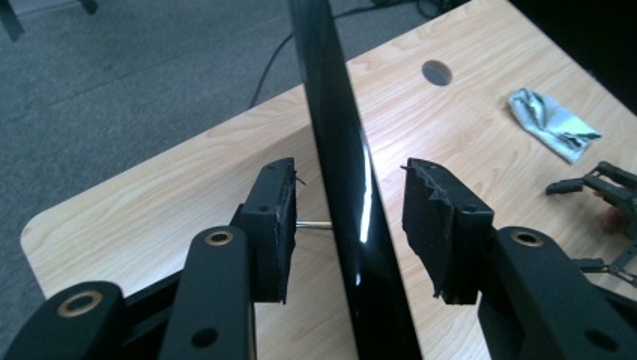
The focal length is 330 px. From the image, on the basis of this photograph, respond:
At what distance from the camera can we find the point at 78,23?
1.167m

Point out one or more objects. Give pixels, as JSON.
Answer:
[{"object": "board", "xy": [365, 203]}]

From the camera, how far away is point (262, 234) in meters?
0.076

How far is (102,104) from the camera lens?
1064 mm

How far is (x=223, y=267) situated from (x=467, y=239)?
0.180ft

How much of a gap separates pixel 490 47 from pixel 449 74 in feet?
0.356

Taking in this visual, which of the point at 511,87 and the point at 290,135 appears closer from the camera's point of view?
the point at 290,135

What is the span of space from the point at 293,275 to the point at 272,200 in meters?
0.281

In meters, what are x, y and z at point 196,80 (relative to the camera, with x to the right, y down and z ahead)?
(-0.439, -0.358, 1.164)

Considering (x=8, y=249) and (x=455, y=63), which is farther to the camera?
(x=8, y=249)

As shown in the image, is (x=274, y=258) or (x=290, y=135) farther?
(x=290, y=135)

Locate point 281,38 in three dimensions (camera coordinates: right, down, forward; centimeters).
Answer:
(-14.9, -57.1, 130.6)

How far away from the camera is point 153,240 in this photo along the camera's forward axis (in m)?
0.334

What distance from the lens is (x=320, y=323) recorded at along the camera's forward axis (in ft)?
1.085

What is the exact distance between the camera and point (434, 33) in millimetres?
524

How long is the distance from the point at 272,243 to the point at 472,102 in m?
0.488

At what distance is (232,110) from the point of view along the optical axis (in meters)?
1.149

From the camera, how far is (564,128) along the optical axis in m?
0.470
